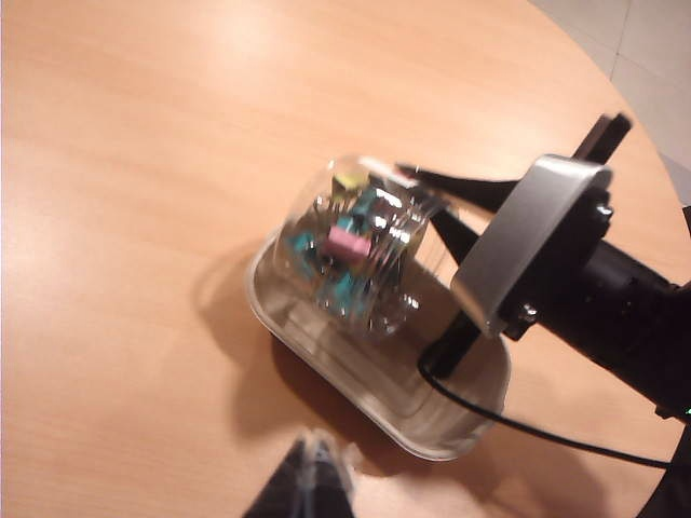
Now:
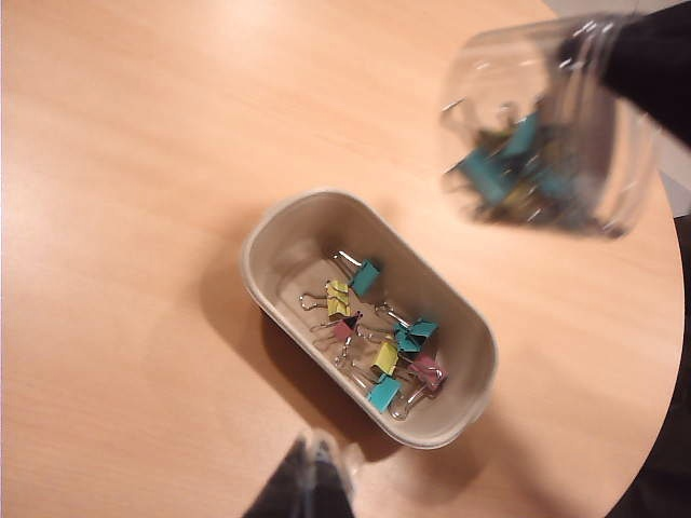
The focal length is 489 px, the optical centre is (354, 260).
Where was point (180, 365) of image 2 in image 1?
[194, 392]
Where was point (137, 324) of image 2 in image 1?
[150, 355]
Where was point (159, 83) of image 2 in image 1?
[158, 118]
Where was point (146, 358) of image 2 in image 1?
[160, 388]
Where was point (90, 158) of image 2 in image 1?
[95, 196]
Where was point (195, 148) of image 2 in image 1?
[197, 178]
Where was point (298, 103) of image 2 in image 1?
[294, 126]
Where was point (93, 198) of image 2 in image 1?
[100, 234]
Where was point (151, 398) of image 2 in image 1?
[167, 427]
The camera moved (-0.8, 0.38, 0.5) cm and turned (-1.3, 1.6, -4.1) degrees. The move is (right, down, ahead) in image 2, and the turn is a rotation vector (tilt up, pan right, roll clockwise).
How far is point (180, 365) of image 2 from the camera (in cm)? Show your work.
In image 1: (194, 392)
Lens distortion: small
Corrected for the turn = (194, 392) rotated by (1.3, -1.6, 4.1) degrees = (171, 369)
Shift in x = 171 − 180 = -9 px, too small to triangulate
Depth by eye ≈ 32.0 cm
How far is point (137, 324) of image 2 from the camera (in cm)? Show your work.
In image 1: (150, 355)
Lens distortion: small
Corrected for the turn = (150, 355) rotated by (1.3, -1.6, 4.1) degrees = (129, 329)
Shift in x = 129 − 137 = -8 px, too small to triangulate
Depth by eye ≈ 32.2 cm
